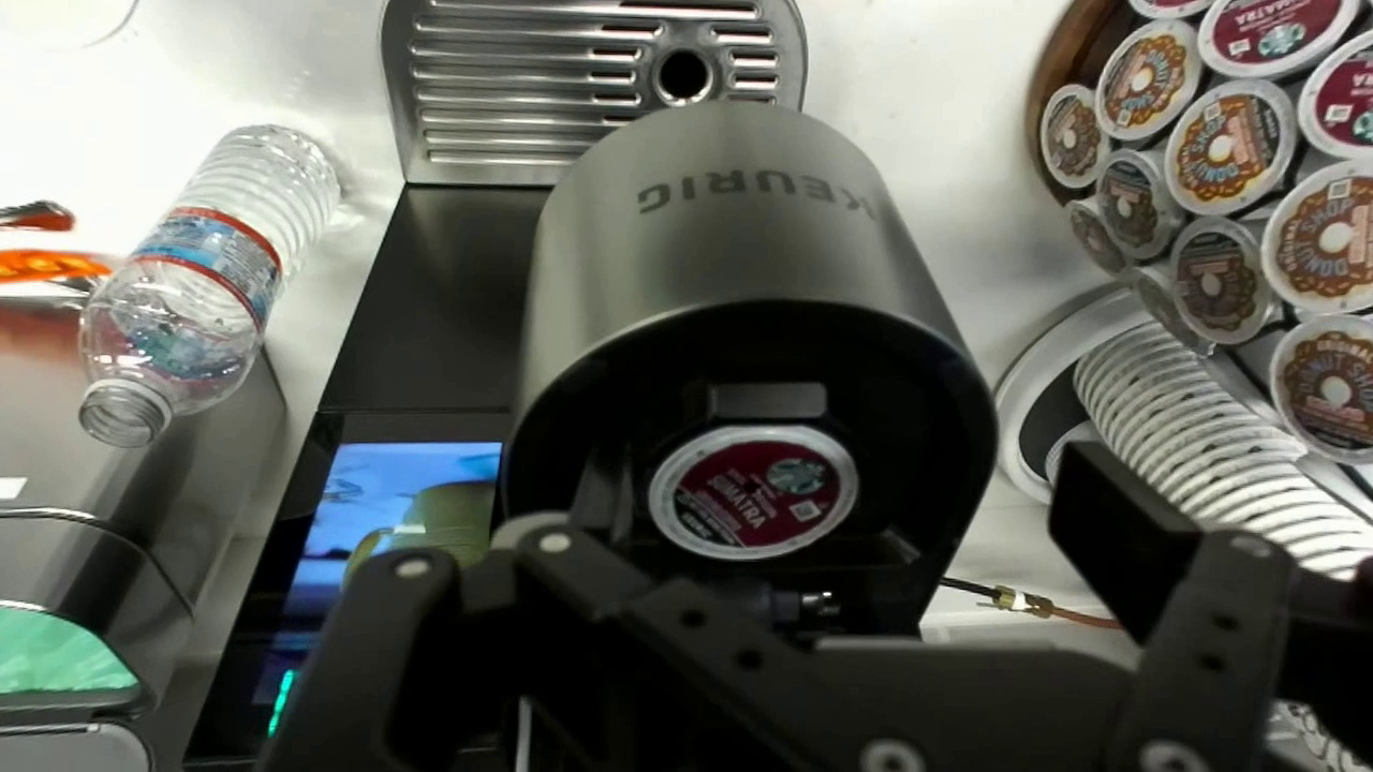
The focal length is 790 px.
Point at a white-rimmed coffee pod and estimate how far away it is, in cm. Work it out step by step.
Pixel: (754, 491)
Edges: (647, 493), (857, 493)
Apparent size = 857 - 647 = 210 px
Actual size ≈ 5.1 cm
Depth = focal length × actual size / apparent size = 790 × 5.1 / 210 = 19.2 cm
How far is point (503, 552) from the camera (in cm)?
12.0
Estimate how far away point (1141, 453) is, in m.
0.49
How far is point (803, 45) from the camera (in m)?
0.37
